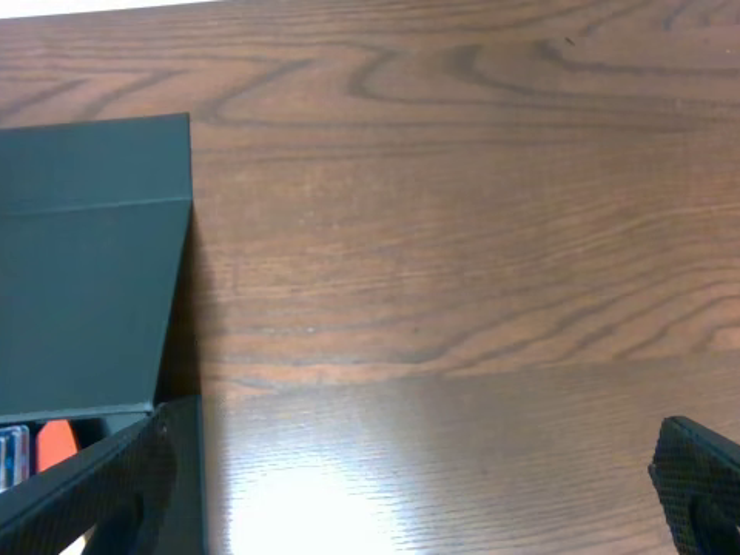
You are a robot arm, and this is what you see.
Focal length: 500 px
Is the separation between the lid and the tool tip below 200 mm? Write 1 for yes and 0 for no.
0
